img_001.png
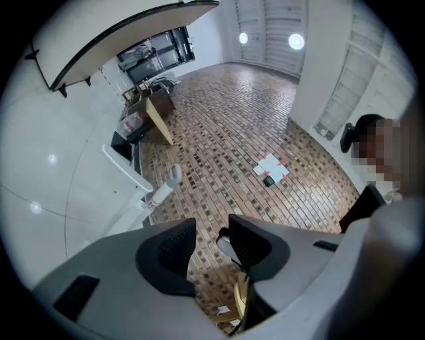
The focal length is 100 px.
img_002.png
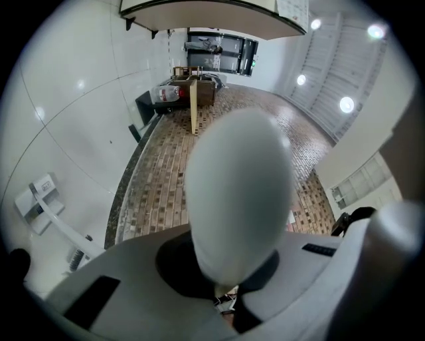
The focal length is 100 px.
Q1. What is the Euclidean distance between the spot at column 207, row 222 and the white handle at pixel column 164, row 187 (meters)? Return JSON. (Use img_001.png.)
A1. {"estimate_m": 0.794}

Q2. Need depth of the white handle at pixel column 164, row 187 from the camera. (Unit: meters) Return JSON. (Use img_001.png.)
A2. {"estimate_m": 0.174}

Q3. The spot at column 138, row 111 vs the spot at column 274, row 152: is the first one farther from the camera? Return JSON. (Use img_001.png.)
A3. {"estimate": true}

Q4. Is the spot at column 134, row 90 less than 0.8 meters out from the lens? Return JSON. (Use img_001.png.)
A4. {"estimate": false}

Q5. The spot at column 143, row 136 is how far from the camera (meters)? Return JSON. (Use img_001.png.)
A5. {"estimate_m": 1.623}

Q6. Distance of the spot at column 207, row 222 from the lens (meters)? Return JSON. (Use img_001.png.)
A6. {"estimate_m": 0.825}

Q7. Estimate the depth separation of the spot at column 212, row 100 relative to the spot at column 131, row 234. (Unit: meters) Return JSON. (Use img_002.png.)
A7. {"estimate_m": 1.071}

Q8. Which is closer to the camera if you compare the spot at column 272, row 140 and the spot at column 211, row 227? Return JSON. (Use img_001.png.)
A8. {"estimate": "spot at column 211, row 227"}

